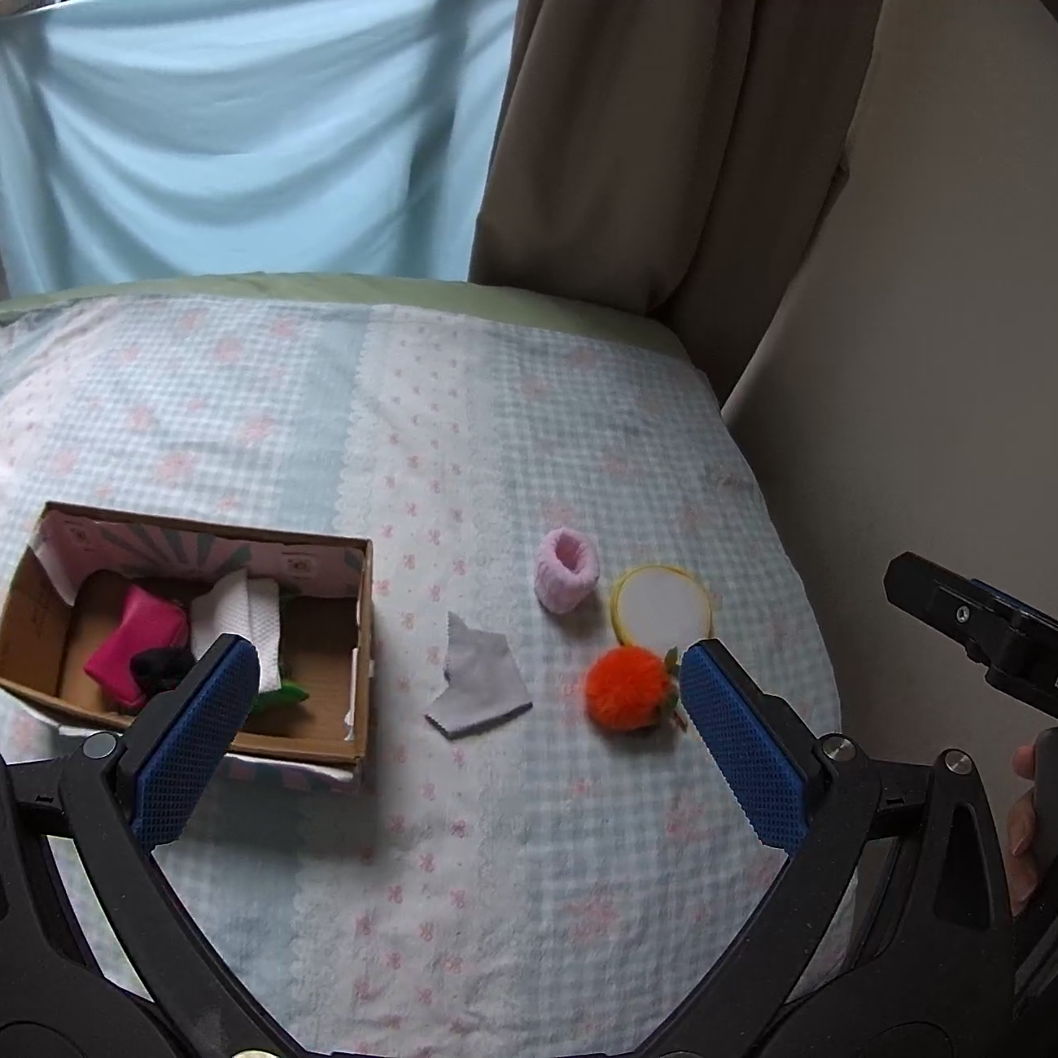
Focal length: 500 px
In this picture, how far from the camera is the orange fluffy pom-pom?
373 millimeters
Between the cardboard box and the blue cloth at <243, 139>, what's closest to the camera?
the cardboard box
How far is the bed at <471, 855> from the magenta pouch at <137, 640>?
316 millimeters
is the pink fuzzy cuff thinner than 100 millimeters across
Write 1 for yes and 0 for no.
1
